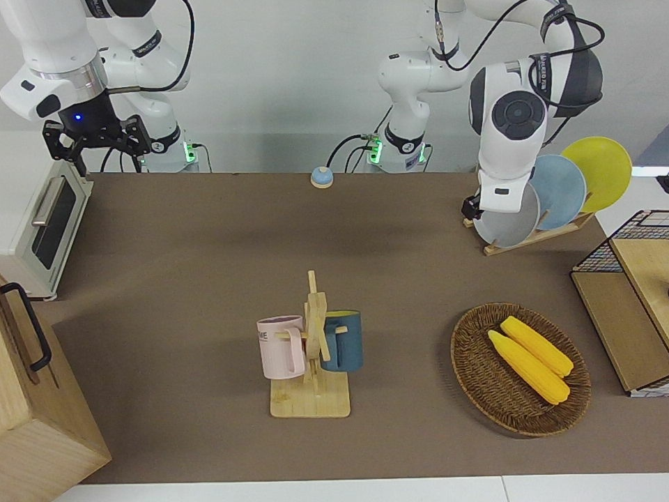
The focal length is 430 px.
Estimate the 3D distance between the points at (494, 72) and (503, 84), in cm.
3.5
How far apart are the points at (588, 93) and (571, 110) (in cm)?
3.1
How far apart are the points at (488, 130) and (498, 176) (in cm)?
10.7
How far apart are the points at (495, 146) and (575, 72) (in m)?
0.154
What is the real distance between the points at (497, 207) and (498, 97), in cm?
19.2
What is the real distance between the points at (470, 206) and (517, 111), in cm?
26.4
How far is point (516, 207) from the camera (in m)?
0.726
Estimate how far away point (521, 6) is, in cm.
72.6
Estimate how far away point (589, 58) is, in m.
0.627
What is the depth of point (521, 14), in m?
0.740
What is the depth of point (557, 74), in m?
0.639
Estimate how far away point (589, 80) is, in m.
0.627
